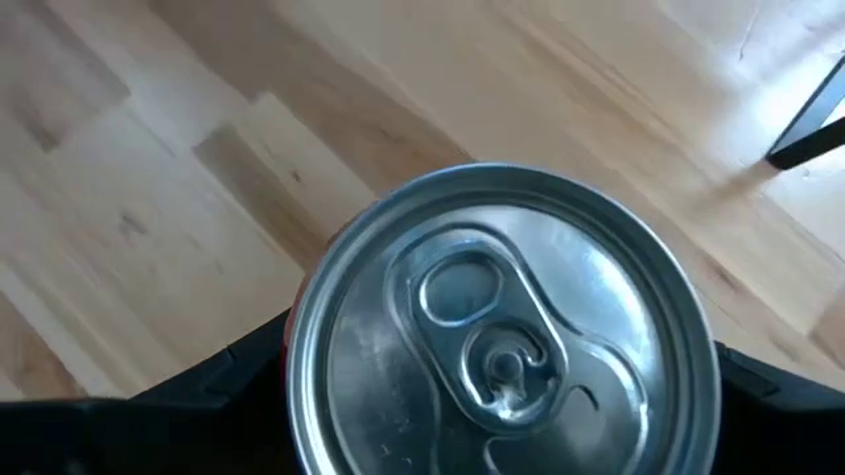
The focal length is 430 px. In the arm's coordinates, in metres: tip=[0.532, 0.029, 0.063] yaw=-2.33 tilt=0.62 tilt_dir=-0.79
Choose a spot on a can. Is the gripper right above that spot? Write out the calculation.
Can: at (503, 354)
Where the gripper would land: (472, 310)
Error right in the image ≈ -0.001 m
Error up in the image ≈ -0.011 m
Image right, in the arm's axes = (cos(yaw), sin(yaw)) = (cos(-2.33), sin(-2.33)) = (-0.688, -0.725)
Image up, in the arm's axes = (-sin(yaw), cos(yaw)) = (0.725, -0.688)
Move = error right × image right + error up × image up = -0.001 × (-0.688, -0.725) + (-0.011) × (0.725, -0.688) = (-0.007, 0.008) m
New position = tip + move = (0.532, 0.029) + (-0.007, 0.008) = (0.525, 0.037) m
Length of the move = √((-0.007)² + 0.008²) = 0.011 m
Lined up (within 0.02 m)? 0.011 < 0.02, so yes
